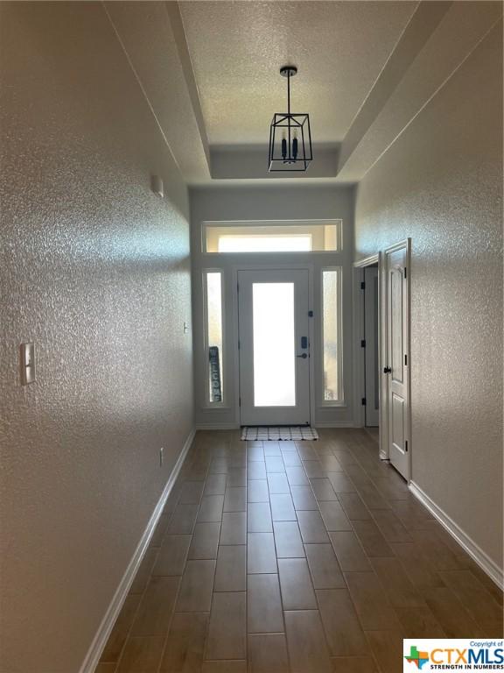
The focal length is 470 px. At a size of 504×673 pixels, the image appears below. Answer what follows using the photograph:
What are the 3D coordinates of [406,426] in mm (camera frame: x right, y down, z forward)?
(1268, 737, 3889)

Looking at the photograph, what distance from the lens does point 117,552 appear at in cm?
234

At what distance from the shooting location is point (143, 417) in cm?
296

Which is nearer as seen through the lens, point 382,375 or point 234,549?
point 234,549

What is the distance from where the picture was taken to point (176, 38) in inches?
103

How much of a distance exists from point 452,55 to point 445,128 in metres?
0.43

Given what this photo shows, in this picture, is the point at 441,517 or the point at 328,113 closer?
the point at 441,517

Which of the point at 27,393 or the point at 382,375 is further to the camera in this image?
the point at 382,375

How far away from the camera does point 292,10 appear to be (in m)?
2.69

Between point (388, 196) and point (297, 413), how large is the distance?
9.26 ft

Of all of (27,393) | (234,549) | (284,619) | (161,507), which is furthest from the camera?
(161,507)

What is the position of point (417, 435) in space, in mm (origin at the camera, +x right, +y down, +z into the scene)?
(1269, 754, 3625)

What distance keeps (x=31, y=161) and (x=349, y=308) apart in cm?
475

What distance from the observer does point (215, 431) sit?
19.0 ft

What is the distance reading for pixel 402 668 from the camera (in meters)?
1.90

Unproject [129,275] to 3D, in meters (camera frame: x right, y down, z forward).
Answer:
(-0.70, -0.34, 2.68)

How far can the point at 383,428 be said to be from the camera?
4.60 m

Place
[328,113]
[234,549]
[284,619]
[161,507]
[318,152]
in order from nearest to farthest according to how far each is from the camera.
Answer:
[284,619]
[234,549]
[161,507]
[328,113]
[318,152]

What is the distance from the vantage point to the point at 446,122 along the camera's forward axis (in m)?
3.00

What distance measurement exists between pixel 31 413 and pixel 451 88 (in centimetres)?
299

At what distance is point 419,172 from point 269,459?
2.88 meters

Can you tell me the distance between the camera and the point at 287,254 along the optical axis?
230 inches

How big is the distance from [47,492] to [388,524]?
2410 mm
